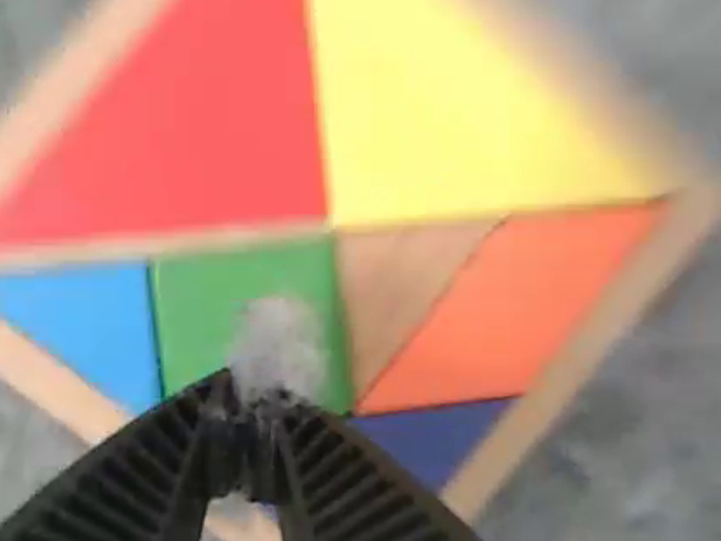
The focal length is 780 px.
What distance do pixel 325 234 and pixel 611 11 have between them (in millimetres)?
75

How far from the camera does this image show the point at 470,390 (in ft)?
0.523

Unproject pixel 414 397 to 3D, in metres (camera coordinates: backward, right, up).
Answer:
(-0.158, 0.011, -0.025)

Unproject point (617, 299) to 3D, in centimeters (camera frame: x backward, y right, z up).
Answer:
(-16.4, 5.2, -0.6)

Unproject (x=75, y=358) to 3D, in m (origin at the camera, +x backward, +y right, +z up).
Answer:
(-0.146, -0.054, -0.017)

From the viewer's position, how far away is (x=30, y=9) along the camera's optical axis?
0.479 feet

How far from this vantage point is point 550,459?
0.554 feet

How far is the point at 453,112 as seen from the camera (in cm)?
15.3

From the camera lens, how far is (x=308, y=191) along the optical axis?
0.490 ft

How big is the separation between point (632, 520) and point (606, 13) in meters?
0.107

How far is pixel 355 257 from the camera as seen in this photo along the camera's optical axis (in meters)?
0.152

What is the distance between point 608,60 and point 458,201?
44 mm

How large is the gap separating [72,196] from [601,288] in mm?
104

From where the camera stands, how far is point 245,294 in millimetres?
150

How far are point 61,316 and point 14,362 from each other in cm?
1.2

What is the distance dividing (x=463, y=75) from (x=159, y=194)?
62 millimetres

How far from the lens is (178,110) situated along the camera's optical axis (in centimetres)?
14.3

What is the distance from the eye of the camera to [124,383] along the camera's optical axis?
148 mm
